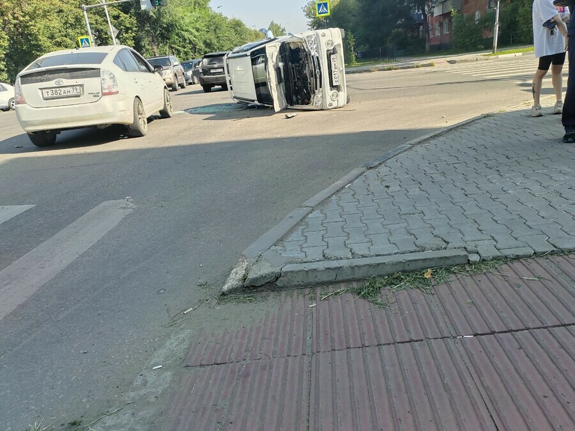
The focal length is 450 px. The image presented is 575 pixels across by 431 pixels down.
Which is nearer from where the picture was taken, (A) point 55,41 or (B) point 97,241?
(B) point 97,241

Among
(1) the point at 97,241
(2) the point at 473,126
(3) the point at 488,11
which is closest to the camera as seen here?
(1) the point at 97,241

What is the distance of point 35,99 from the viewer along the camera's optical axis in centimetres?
823

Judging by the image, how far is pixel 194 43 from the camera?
174ft

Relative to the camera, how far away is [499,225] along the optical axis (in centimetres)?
365

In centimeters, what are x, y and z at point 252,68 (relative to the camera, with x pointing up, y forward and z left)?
(392, 1205, 93)

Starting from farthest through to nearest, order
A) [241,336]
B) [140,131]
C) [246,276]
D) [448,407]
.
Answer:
[140,131], [246,276], [241,336], [448,407]

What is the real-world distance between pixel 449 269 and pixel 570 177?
2.25 m

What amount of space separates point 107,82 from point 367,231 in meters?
6.56

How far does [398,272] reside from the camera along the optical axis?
3.25 metres

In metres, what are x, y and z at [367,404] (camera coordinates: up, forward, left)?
(-0.91, 2.16, -0.38)

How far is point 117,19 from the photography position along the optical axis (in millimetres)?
43719

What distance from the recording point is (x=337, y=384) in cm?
231

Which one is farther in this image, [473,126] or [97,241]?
[473,126]

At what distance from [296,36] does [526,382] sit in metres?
10.2

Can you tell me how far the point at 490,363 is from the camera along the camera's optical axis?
232cm

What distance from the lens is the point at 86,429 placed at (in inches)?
86.4

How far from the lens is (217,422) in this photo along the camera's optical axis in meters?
2.16

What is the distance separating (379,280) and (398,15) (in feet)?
172

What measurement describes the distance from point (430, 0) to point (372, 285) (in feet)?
168

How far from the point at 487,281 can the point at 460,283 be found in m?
0.17

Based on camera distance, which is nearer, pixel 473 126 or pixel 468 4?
pixel 473 126

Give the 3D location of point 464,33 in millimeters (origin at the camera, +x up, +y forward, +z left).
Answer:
(13950, 34625, -13534)
